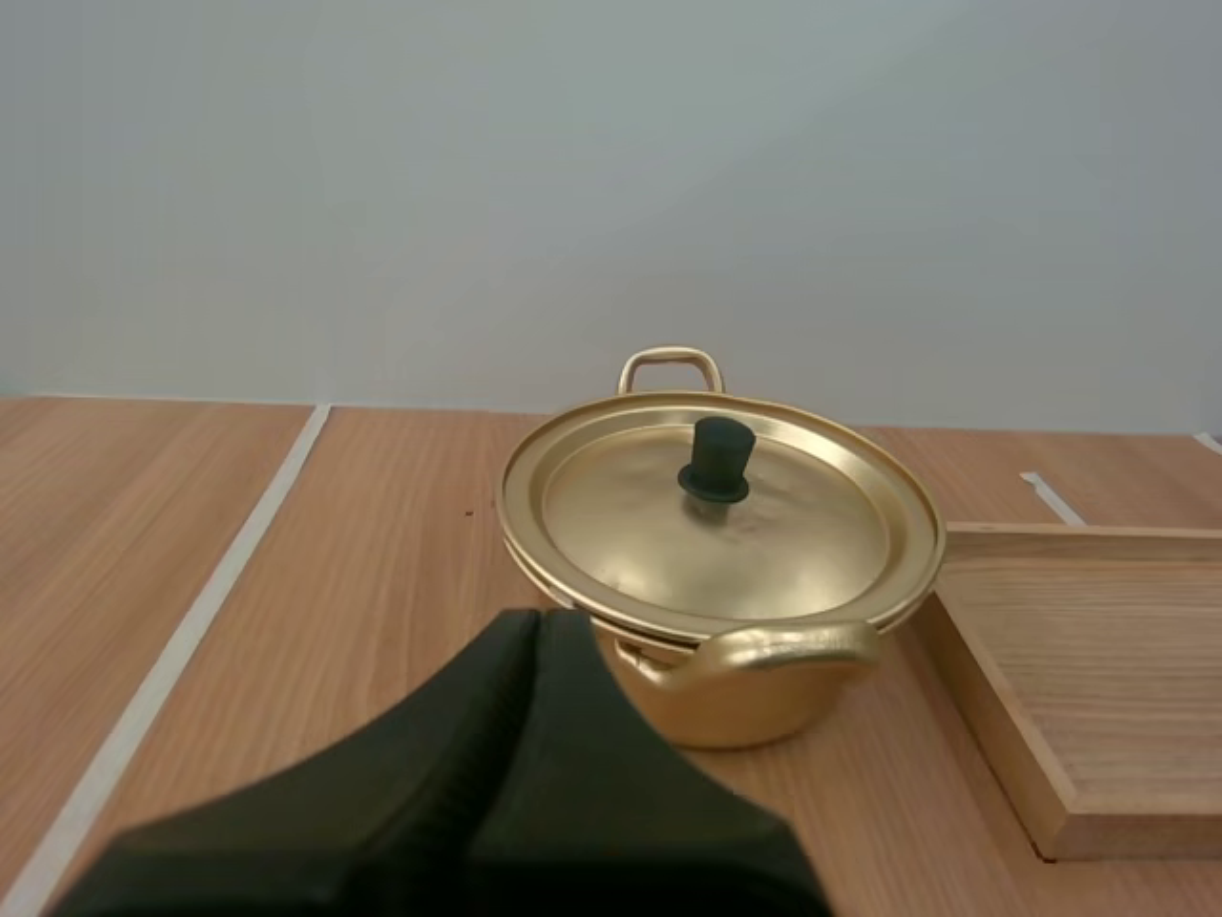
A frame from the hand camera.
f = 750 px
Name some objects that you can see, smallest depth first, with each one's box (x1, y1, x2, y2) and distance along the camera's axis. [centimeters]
1. gold pot lid: [498, 348, 945, 644], 26.7 cm
2. wooden tray: [915, 525, 1222, 860], 30.9 cm

